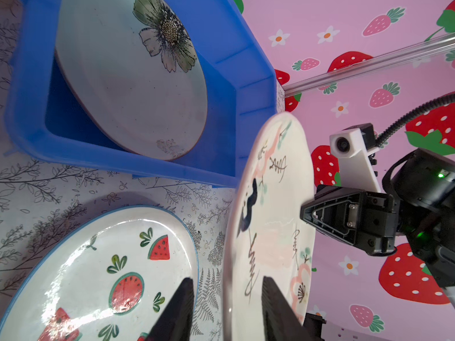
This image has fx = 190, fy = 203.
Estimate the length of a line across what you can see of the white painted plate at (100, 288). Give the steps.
Real span ~ 19.3 cm
Opposite edges: (31, 273), (197, 273)
Apparent span = 197 - 31 = 166 px
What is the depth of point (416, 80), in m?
0.641
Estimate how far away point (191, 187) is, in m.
0.323
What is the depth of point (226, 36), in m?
0.314
